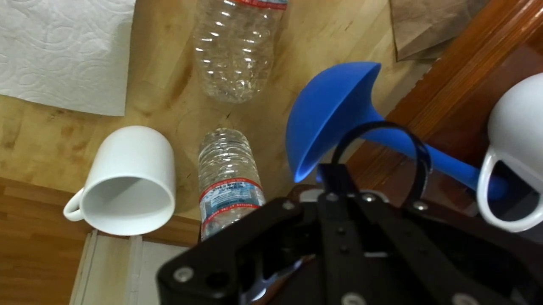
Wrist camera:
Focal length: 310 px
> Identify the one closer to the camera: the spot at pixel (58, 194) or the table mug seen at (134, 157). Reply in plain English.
The table mug seen at (134, 157) is the nearer one.
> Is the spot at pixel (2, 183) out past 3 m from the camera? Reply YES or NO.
NO
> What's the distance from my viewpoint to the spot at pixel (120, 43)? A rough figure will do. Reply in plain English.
The depth is 0.28 m.
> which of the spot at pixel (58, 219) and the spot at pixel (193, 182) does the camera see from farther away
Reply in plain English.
The spot at pixel (58, 219) is further.
